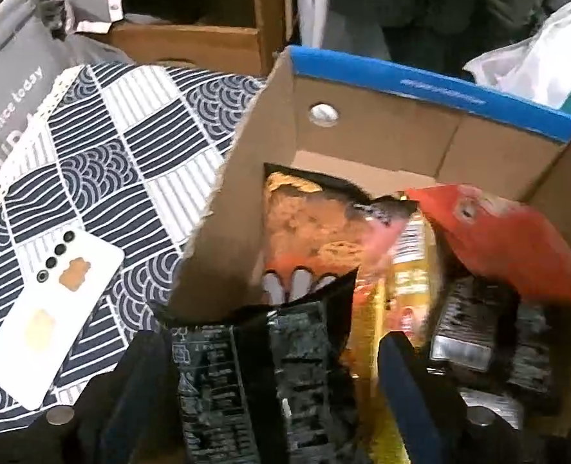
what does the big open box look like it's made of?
it looks like it's made of brown cardboard.
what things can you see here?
there's an open box with black, orange, yellow and red packages in it, a flat white item with a few spots on it, and a dark cloth with white wavy stripes.
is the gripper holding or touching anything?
it seems to have a black shiny package at its dark fingers, though it's hard to tell if it's actually gripped.
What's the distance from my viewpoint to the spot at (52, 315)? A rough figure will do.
0.28 metres.
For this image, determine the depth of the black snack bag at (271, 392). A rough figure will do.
0.15 metres.
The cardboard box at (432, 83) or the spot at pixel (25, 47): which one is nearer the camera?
The cardboard box at (432, 83).
